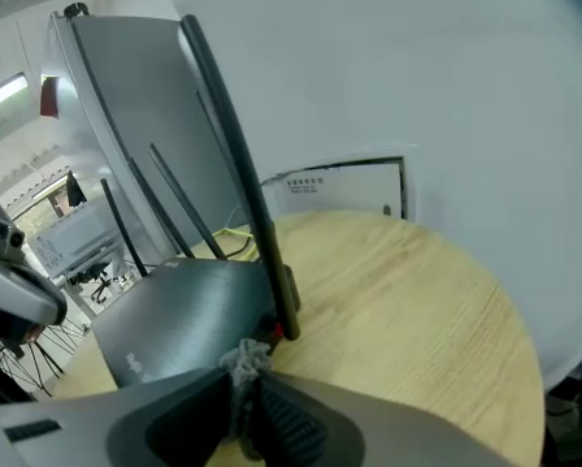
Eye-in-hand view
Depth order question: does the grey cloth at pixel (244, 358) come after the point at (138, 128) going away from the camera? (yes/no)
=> No
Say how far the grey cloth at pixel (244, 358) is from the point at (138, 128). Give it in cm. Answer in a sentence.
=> The vector from the grey cloth at pixel (244, 358) to the point at (138, 128) has a length of 60.1 cm.
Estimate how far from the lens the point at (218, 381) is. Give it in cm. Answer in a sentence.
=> In this image, the depth of the point at (218, 381) is roughly 7.7 cm.
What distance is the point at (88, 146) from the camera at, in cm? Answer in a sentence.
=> Seen from the camera, the point at (88, 146) lies at a depth of 34.2 cm.
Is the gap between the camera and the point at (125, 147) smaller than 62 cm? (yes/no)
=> Yes
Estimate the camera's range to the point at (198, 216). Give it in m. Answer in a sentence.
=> The distance from the camera to the point at (198, 216) is 0.248 m.
